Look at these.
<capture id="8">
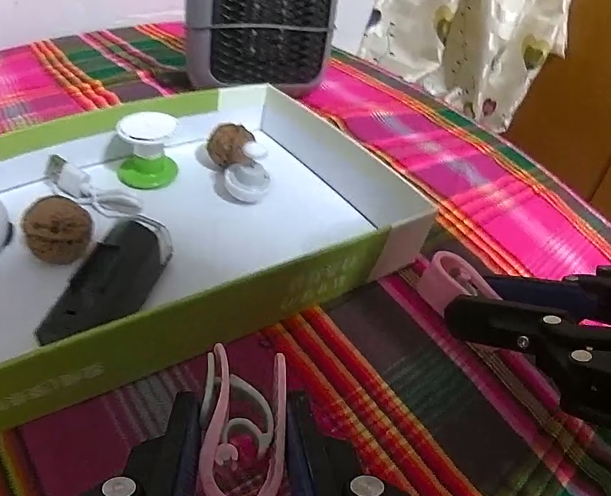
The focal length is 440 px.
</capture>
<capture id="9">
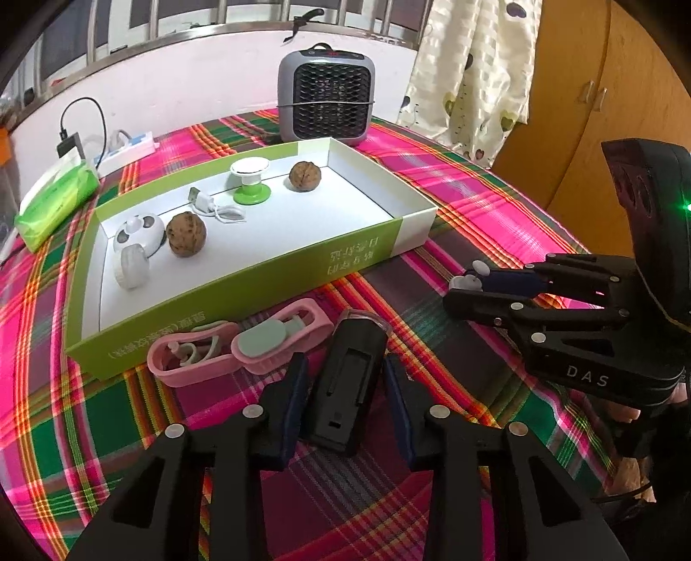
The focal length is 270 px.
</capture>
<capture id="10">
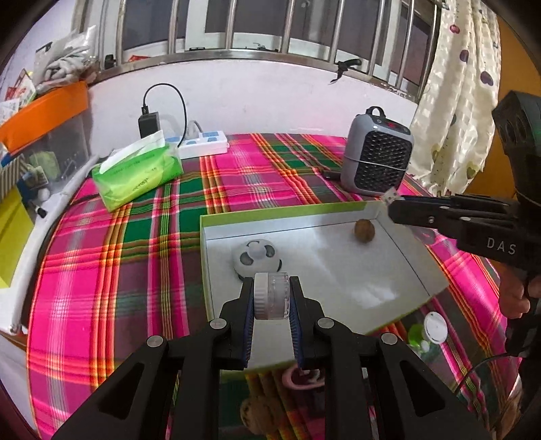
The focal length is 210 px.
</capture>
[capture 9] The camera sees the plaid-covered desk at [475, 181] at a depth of 12.0 inches.
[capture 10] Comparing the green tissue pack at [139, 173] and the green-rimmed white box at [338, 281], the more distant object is the green tissue pack.
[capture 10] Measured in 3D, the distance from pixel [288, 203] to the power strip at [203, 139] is 9.1 inches.
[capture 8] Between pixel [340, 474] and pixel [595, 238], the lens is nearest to pixel [340, 474].
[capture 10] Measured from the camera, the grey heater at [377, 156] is 10.5 inches away.
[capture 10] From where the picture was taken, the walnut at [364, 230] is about 9.1 inches away.
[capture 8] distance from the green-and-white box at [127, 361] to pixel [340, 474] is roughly 3.2 inches
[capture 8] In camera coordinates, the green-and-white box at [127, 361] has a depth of 5.0 inches.
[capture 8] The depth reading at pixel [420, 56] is 29.5 inches.
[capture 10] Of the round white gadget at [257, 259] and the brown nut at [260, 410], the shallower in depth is the brown nut.
